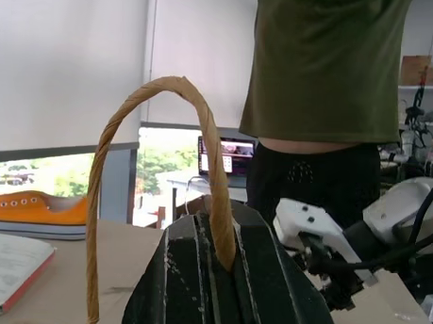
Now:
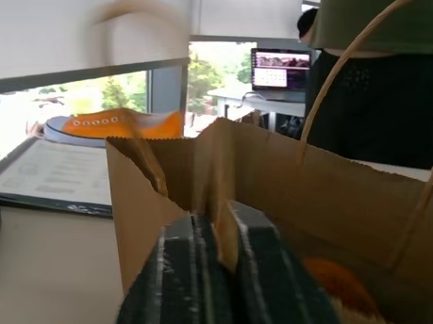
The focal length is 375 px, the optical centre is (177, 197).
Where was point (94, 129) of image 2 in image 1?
[1, 211]
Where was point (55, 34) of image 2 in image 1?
out of view
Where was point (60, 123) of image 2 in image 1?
out of view
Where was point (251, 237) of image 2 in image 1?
on the gripper
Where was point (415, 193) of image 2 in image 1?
hidden
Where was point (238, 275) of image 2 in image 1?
on the gripper
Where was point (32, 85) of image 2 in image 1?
out of view
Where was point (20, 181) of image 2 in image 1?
out of view
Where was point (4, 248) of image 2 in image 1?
out of view
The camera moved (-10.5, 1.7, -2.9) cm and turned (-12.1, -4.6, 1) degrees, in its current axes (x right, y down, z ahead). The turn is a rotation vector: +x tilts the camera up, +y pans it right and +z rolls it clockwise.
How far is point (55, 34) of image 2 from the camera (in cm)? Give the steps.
In image 1: out of view, so can't triangulate
Estimated depth ≈ 87.9 cm
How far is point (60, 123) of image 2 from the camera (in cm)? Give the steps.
In image 1: out of view, so can't triangulate
Estimated depth ≈ 71.4 cm
